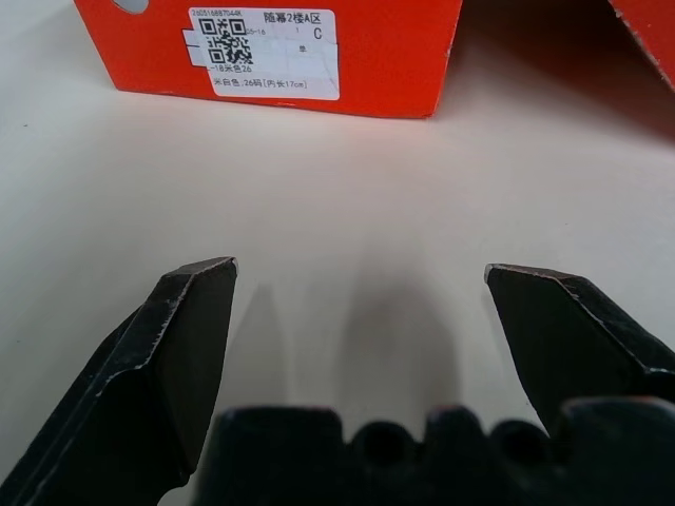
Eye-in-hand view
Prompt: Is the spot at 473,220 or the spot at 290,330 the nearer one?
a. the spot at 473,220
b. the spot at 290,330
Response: b. the spot at 290,330

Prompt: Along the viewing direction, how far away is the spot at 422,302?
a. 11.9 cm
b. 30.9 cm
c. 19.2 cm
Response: a. 11.9 cm

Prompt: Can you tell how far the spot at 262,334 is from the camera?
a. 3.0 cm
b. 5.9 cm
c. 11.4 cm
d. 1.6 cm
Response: c. 11.4 cm

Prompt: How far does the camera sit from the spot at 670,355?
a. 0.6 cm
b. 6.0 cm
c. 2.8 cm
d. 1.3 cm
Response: b. 6.0 cm

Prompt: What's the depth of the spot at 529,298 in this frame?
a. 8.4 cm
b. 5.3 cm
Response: a. 8.4 cm

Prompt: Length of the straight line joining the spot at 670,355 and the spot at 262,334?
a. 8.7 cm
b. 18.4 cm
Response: a. 8.7 cm

